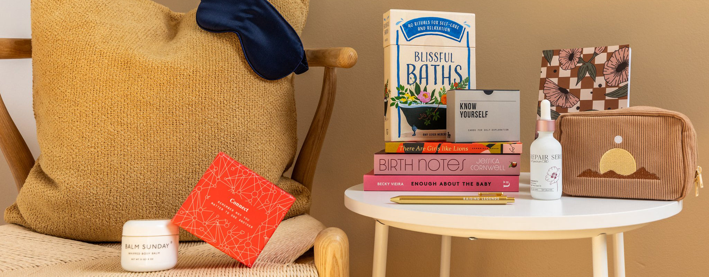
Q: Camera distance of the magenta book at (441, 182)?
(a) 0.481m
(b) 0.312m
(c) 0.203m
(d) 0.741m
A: (d) 0.741m
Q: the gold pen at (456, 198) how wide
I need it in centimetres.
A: 0.9cm
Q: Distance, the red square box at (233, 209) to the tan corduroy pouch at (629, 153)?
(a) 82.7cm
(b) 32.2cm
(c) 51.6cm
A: (c) 51.6cm
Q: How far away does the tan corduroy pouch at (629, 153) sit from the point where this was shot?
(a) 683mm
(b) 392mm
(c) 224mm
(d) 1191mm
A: (a) 683mm
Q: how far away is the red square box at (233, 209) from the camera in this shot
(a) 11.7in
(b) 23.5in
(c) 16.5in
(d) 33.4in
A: (b) 23.5in
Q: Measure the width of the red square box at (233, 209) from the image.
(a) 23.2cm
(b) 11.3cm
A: (b) 11.3cm
